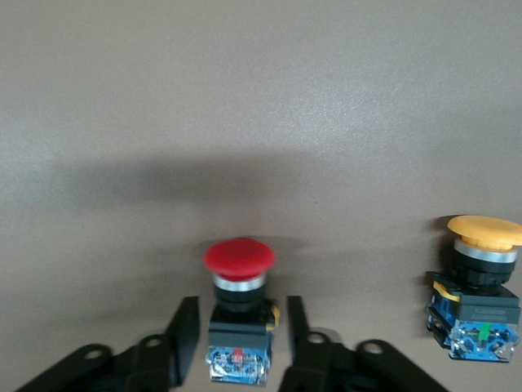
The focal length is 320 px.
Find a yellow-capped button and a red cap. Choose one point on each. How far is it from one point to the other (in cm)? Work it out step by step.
Yellow-capped button: at (490, 233), depth ≈ 15.9 cm
Red cap: at (240, 259), depth ≈ 16.3 cm
Difference in the image plane ≈ 12.8 cm
Depth difference = 16.3 - 15.9 = 0.4 cm
Total distance = √(difference in the image plane² + depth difference²) = √(12.8² + 0.4²) = 12.8 cm
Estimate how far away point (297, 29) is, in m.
0.170
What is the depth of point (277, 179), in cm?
18.3
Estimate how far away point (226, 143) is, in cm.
18.0
